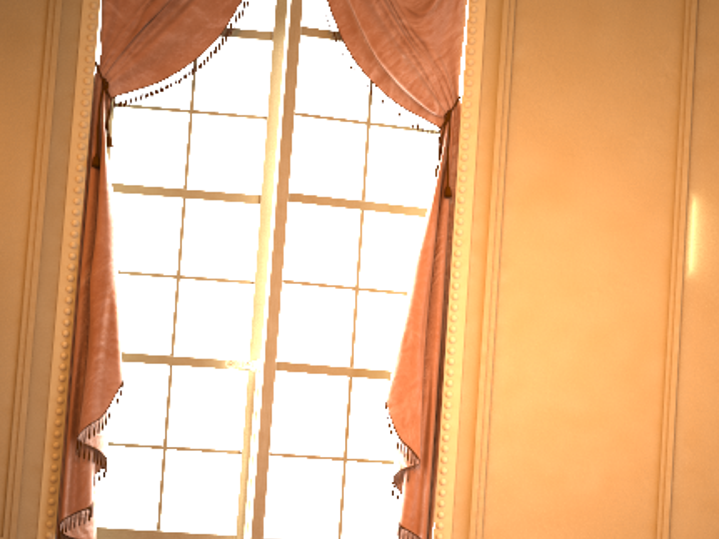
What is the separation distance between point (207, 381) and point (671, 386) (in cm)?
170

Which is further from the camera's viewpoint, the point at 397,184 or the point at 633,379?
the point at 397,184

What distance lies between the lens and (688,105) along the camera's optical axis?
5.13m

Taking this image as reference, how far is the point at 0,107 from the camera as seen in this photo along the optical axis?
5.26m

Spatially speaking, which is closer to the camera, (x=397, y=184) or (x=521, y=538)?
(x=521, y=538)

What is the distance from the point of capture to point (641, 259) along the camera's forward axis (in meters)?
5.13

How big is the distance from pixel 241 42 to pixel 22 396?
1558 millimetres

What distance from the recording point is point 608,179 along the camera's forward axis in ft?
17.1

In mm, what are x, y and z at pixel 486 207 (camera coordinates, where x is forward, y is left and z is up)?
(5312, -456, 220)

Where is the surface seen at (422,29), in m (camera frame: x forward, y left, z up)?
(5.43, -0.23, 0.87)

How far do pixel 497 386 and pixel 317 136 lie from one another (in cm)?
115

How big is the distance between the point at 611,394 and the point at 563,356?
0.72ft

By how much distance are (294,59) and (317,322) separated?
97cm

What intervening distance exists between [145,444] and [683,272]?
80.0 inches

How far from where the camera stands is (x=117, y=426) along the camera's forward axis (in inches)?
215

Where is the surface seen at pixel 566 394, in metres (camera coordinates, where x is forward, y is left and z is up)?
(5.14, -0.73, -0.44)

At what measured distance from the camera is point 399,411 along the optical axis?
517 cm

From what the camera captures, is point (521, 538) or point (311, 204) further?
point (311, 204)

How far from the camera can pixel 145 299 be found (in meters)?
5.52

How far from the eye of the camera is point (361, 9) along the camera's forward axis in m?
5.44

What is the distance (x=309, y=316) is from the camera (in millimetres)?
5443
